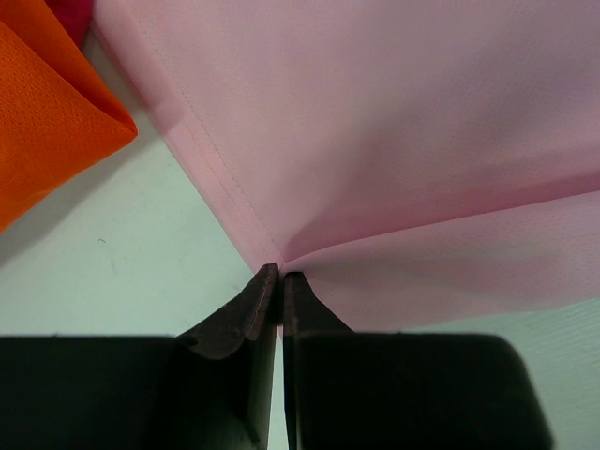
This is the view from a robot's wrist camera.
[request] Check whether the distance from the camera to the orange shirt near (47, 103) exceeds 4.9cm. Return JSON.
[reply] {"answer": true}
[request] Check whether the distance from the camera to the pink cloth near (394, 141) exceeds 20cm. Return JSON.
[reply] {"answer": false}
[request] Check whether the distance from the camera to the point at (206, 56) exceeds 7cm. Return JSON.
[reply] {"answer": true}
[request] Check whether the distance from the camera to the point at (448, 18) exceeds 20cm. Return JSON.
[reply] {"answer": false}
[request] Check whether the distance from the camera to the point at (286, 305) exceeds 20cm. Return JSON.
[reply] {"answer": false}
